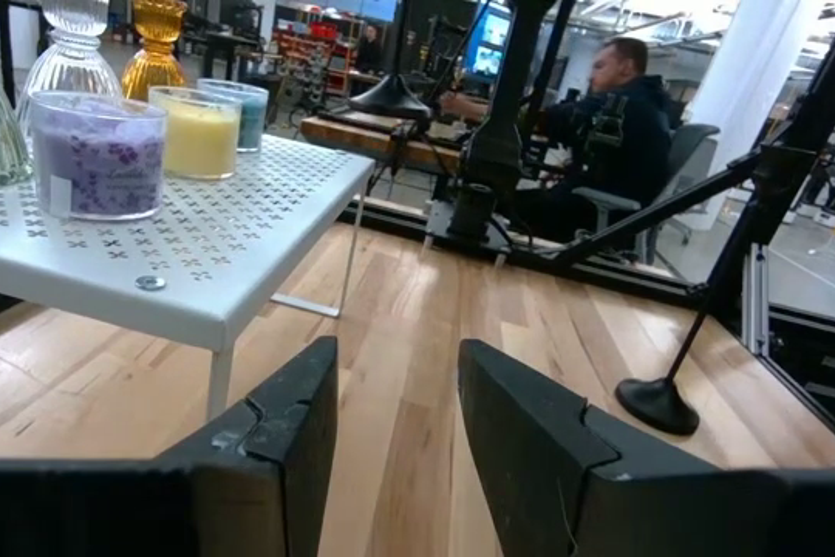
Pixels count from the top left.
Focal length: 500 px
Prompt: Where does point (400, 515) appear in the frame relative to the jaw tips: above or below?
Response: below

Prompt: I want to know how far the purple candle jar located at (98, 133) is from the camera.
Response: 205 millimeters

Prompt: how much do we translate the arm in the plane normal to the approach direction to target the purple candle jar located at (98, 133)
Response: 119 millimeters to the left / 43 millimeters up

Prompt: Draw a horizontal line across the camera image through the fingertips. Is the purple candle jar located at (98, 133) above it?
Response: yes

